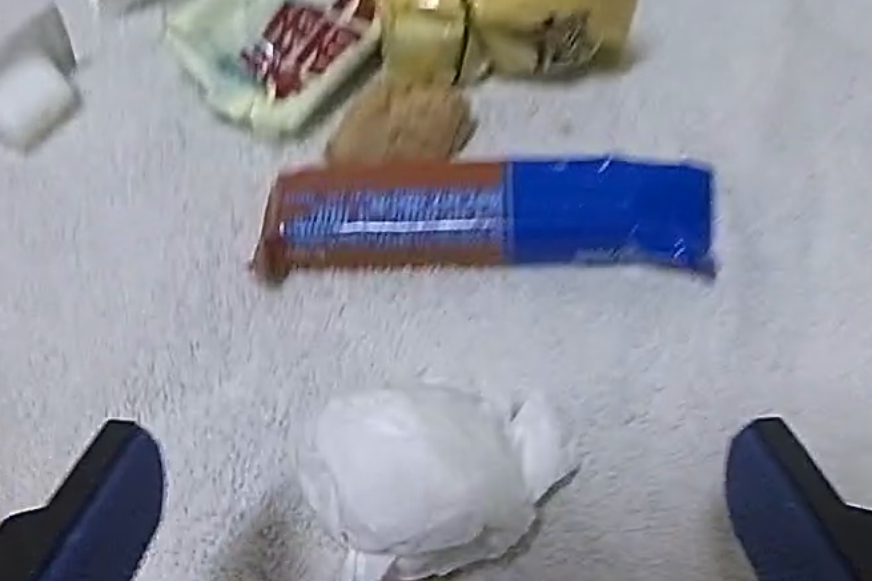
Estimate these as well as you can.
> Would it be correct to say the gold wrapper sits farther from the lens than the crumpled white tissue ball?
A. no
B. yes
B
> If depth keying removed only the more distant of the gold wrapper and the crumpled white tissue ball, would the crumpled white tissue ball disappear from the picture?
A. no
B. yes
A
